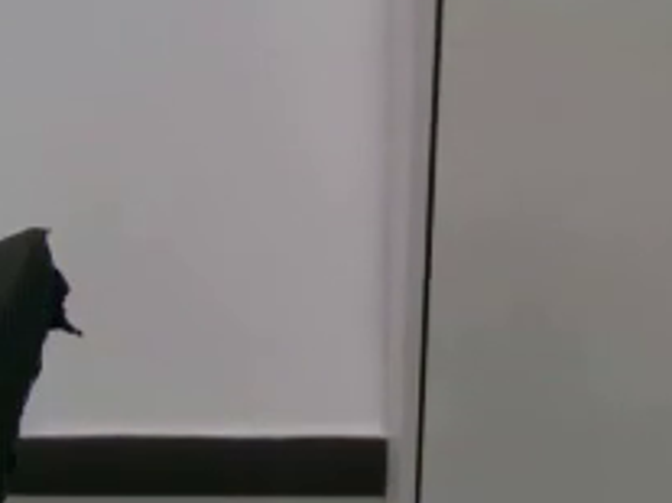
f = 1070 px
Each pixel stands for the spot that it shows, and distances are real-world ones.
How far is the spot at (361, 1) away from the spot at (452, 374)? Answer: 9.9 inches
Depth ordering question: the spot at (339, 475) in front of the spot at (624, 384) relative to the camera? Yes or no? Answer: no
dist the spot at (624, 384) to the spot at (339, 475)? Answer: 14.7 inches
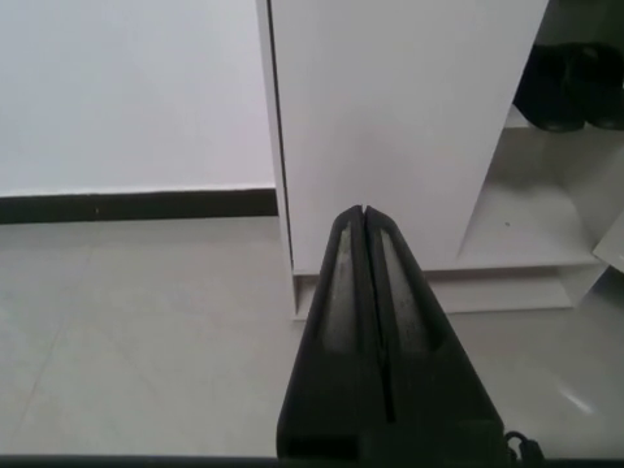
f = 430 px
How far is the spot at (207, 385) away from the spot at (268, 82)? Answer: 16.0 inches
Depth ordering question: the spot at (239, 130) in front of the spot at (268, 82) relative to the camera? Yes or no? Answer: no
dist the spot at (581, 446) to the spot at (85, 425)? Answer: 24.5 inches
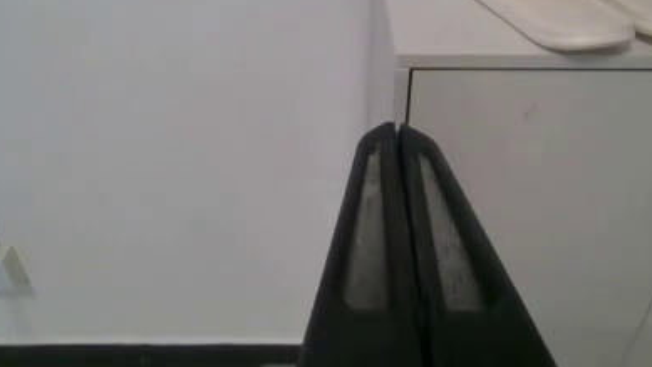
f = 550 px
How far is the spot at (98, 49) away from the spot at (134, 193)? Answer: 7.1 inches
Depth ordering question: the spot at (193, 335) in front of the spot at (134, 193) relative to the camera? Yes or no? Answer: no
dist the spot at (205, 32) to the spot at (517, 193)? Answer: 13.6 inches
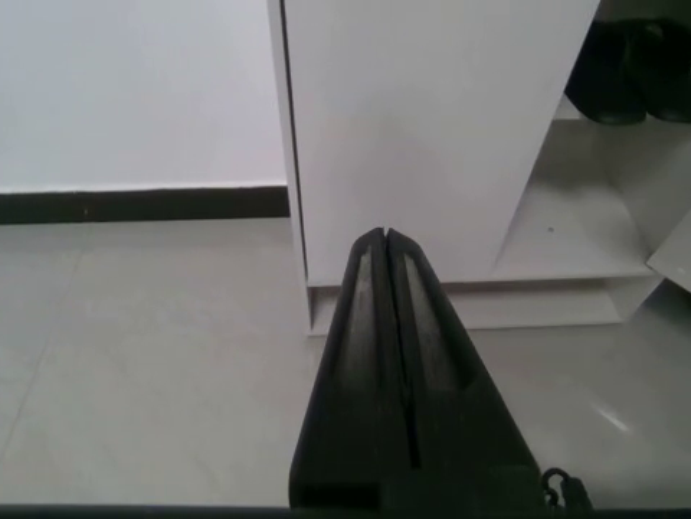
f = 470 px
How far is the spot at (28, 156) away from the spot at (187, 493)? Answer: 19.1 inches
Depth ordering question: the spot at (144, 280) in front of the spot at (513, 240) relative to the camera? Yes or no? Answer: no
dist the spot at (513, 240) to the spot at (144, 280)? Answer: 19.5 inches
